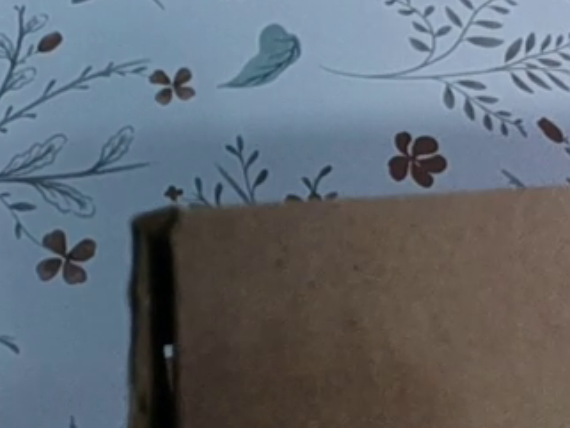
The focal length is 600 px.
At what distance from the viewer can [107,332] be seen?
0.130m

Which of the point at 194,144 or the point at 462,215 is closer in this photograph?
the point at 462,215

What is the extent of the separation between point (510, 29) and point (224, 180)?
11.0cm

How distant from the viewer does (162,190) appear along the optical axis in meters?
0.145

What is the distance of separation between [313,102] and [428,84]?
36 mm

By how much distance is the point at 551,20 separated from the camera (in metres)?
0.191

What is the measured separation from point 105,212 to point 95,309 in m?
0.024

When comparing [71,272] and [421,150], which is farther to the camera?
[421,150]

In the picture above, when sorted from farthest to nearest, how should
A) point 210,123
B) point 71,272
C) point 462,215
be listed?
point 210,123 > point 71,272 > point 462,215

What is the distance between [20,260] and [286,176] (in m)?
0.068

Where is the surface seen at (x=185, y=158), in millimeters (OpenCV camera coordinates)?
(-25, -14, 149)

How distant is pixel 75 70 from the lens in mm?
155

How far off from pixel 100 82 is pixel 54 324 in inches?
2.61

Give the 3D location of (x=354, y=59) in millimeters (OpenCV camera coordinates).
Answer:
(21, -44, 170)

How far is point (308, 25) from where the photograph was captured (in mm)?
172

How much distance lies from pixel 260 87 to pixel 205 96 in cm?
1.5

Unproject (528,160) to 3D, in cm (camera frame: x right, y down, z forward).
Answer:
(7.1, -1.4, 16.6)

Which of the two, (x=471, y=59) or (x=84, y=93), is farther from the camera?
(x=471, y=59)

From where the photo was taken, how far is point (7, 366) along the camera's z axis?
123 millimetres

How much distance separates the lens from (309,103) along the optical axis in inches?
6.36

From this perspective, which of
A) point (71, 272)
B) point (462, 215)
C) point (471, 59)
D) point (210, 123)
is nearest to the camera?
point (462, 215)

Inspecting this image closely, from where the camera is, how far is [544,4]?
19.4cm

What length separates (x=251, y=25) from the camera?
0.169m
